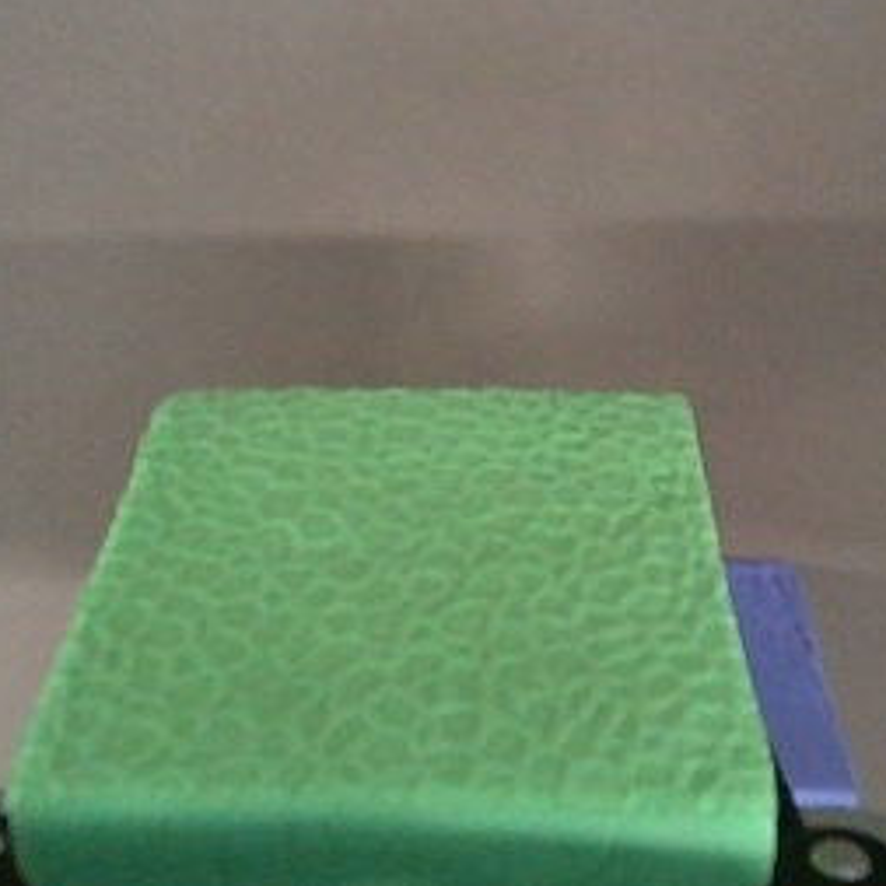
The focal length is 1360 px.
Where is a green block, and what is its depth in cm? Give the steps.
Location: (393, 789)
Endpoints: (26, 733), (761, 733)
Span in pixels = 761 - 26 = 735 px
Physical span ≈ 6.1 cm
Depth = focal length · physical span / span in pixels = 1360 · 6.1 / 735 = 11.3 cm
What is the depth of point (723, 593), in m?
0.130
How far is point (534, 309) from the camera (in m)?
0.222
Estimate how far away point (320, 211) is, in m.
0.214
